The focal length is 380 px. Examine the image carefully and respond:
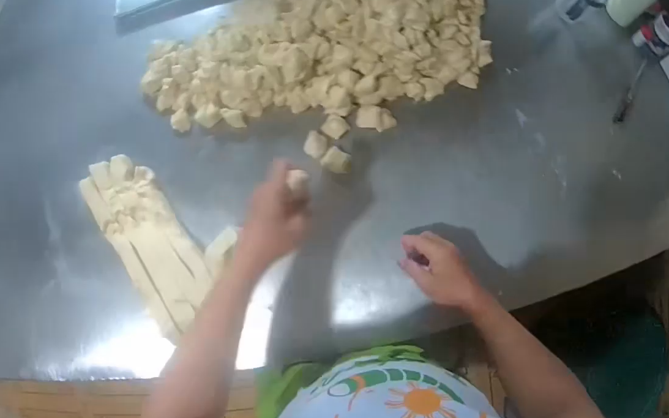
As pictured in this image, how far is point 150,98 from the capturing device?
658 millimetres

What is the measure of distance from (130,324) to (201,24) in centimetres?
60.6

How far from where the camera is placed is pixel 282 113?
0.660 m

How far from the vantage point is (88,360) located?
579 mm

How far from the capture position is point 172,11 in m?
0.693

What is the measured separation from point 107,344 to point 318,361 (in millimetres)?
407

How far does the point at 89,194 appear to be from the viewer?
0.604 metres

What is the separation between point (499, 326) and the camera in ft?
1.494

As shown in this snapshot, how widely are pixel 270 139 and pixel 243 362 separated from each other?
0.421 metres

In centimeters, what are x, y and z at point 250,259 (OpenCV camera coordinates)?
(-9.4, 5.6, 41.4)

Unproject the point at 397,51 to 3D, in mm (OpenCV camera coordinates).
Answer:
(108, -268, 594)

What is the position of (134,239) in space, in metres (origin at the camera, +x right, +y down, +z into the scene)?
(-0.352, 0.051, 0.596)

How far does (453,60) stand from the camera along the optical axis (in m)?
0.643

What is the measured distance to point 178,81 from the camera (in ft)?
2.083

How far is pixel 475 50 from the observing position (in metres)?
0.659

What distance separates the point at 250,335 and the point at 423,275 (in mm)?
380

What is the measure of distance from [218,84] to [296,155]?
194mm
